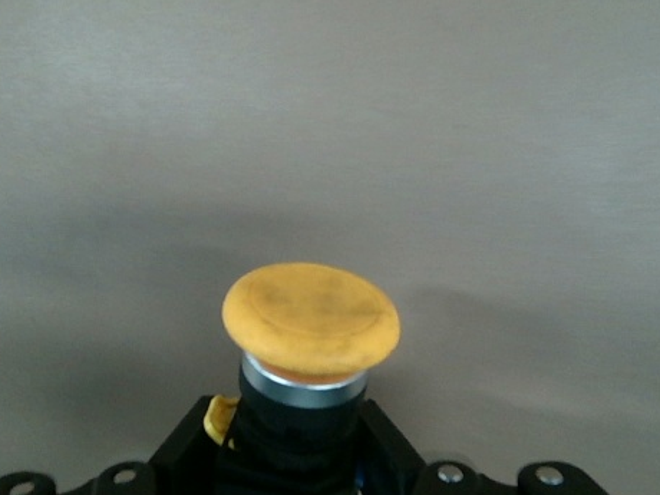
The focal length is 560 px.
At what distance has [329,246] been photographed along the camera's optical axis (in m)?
0.20

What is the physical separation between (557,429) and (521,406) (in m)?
0.01

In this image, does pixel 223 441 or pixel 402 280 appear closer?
pixel 223 441

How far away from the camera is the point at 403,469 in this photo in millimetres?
118

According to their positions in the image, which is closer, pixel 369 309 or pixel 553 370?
pixel 369 309

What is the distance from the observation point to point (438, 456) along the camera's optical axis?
192mm

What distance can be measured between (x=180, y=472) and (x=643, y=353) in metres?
0.16

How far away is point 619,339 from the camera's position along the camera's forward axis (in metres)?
0.19

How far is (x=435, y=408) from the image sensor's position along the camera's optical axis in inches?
8.03

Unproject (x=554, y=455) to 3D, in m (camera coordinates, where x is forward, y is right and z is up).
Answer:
(0.199, 0.079, -0.073)

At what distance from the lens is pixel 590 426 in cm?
19.7

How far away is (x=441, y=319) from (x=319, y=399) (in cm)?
9.2

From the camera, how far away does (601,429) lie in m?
0.20

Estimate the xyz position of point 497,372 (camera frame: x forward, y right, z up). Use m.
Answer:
(0.199, 0.059, -0.044)

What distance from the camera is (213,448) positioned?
146 mm

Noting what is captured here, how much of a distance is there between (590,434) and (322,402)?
126 millimetres

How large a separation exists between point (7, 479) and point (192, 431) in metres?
0.04

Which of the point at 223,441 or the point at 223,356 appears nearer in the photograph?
the point at 223,441

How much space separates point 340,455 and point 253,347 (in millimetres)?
35

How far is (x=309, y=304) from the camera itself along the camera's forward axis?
0.12 metres

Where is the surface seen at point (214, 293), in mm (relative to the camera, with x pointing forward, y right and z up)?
(211, -44, -17)
